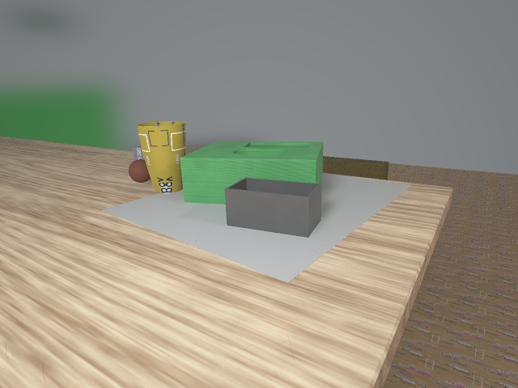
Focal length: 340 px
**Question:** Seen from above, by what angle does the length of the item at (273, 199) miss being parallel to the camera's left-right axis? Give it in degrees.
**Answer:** 24

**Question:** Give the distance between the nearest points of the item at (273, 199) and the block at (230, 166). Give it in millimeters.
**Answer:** 21

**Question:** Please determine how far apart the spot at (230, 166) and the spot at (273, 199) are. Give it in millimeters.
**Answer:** 123

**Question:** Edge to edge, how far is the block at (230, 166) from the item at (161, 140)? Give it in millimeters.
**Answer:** 23

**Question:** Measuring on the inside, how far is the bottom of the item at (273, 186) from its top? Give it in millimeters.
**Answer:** 46

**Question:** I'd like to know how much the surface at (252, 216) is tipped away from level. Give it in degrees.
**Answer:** 90

